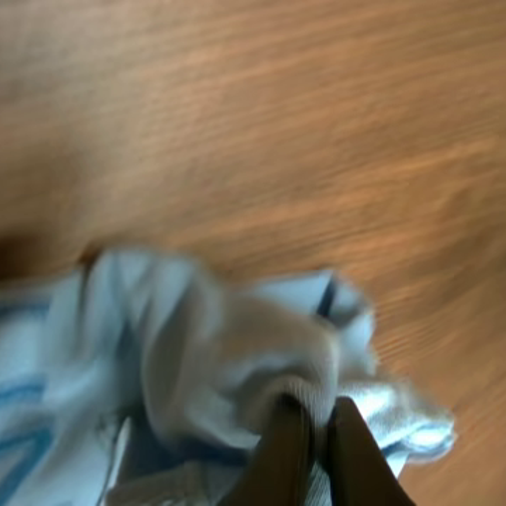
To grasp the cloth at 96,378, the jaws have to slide left.
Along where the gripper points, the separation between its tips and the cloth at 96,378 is 3.9 cm.
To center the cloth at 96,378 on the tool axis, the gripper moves 6.9 cm to the left and 2.5 cm down.
